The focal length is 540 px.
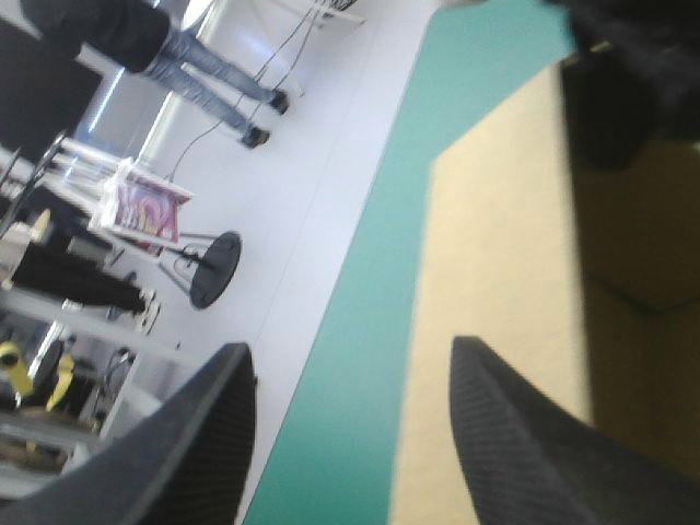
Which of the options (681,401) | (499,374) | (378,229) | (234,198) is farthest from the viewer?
(234,198)

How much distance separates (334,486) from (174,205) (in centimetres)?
290.2

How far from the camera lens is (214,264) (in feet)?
11.264

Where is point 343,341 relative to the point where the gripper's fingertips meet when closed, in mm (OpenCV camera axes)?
(-4, 91, 505)

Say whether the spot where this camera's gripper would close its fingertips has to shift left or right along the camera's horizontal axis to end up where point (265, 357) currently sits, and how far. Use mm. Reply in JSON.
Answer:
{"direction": "left", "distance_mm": 385}

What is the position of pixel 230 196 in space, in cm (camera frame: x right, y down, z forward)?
(-80.1, -27.3, 374.9)

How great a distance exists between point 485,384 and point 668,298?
1.023 ft

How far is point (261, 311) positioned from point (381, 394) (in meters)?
2.295

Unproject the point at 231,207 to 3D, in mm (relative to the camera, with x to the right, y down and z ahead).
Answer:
(-772, -192, 3649)

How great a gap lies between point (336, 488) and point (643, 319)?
0.330 meters

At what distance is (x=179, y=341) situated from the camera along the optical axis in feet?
11.142

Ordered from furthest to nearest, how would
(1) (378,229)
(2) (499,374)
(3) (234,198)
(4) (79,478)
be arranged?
(3) (234,198) > (1) (378,229) > (2) (499,374) > (4) (79,478)

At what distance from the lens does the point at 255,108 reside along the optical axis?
12.701 ft

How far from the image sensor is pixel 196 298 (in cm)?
342.6

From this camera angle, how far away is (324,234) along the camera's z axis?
260.8 cm

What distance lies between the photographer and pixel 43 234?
3.798 metres

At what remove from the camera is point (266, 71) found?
390.5 cm

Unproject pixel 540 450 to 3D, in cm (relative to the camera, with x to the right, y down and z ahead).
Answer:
(2.6, 2.9, 7.4)

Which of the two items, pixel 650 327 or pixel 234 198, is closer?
pixel 650 327

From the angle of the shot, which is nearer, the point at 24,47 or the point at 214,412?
the point at 214,412

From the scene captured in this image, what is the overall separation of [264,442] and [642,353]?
2.129 metres

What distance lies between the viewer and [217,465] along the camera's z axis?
0.092 m

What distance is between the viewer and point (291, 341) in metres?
2.459

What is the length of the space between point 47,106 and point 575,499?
3.377 m

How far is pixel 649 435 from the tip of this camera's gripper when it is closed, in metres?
0.302

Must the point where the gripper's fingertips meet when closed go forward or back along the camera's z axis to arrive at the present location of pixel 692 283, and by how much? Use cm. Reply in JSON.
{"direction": "forward", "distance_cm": 21.2}

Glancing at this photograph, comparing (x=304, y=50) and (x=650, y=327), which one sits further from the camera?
(x=304, y=50)
